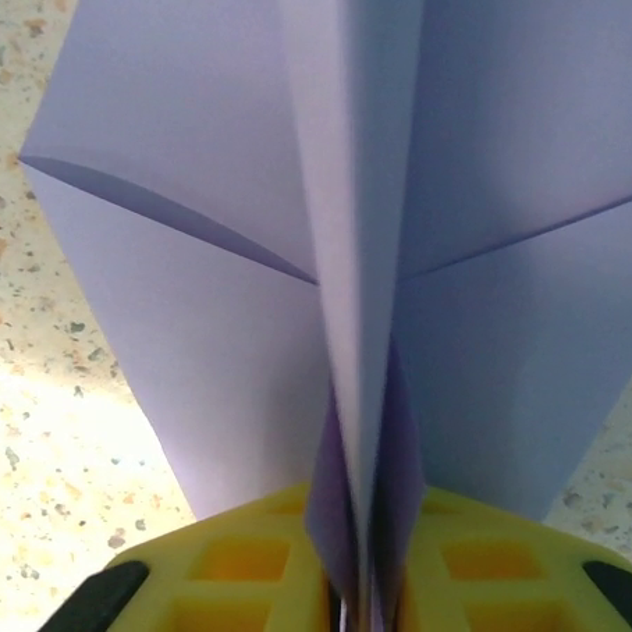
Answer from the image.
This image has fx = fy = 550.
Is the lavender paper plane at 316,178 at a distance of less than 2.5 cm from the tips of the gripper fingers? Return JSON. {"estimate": false}
